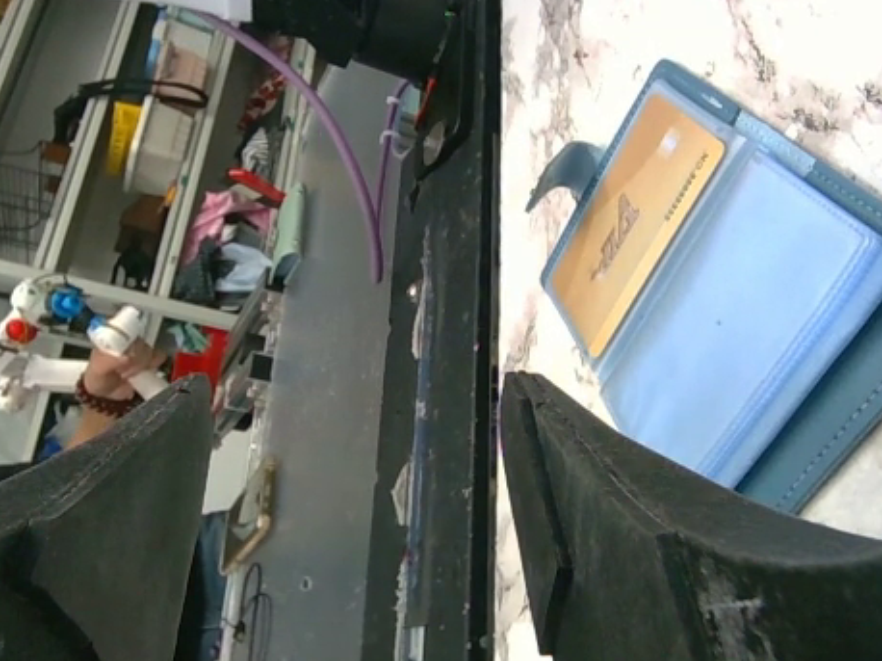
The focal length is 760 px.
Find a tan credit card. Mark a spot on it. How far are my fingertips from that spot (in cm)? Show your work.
Where the fingertips would meet: at (359, 392), depth ≈ 14.9 cm
Tan credit card: at (649, 189), depth ≈ 26.3 cm
Ahead = object depth - fingertip depth = 26.3 - 14.9 = 11.4 cm
Right of the fingertips ≈ 9.7 cm
Down from the fingertips ≈ -5.5 cm
Distance = √(ahead² + right² + down²) = √(11.4² + 9.7² + (-5.5)²) = 15.9 cm
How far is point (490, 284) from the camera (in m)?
0.415
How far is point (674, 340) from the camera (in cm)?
23.0
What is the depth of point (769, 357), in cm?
19.2
